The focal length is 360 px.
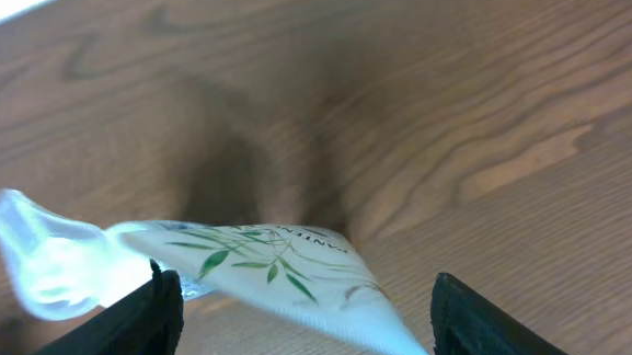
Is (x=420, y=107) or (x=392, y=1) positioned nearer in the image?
(x=420, y=107)

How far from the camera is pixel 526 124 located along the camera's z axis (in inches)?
11.38

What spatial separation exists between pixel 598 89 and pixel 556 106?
0.120ft

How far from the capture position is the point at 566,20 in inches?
11.98

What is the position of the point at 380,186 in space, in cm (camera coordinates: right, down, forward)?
(5.2, 0.7, 28.8)

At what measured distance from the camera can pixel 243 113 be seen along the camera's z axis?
31.1 cm

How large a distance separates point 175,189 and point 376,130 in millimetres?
177

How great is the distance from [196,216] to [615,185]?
0.329 metres

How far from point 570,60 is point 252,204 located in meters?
0.290

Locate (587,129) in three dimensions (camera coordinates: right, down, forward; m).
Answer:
(0.216, -0.038, 0.284)

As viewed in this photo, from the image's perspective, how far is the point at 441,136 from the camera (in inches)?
11.52

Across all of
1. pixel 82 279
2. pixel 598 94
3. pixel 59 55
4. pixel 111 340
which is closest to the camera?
pixel 111 340

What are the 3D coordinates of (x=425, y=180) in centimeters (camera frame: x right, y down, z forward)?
(8.8, 0.2, 28.7)

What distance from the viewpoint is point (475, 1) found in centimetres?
31.4

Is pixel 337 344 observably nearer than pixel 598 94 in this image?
Yes

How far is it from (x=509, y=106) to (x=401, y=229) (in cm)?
13.6

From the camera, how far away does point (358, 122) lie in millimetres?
301

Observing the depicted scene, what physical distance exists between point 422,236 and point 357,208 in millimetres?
54

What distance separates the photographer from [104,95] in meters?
0.325

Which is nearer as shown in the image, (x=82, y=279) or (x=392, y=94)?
(x=82, y=279)

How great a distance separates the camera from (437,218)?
0.280 metres

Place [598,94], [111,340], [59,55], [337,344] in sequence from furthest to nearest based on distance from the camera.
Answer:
[59,55]
[598,94]
[337,344]
[111,340]

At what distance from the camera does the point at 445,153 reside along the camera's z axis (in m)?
0.290
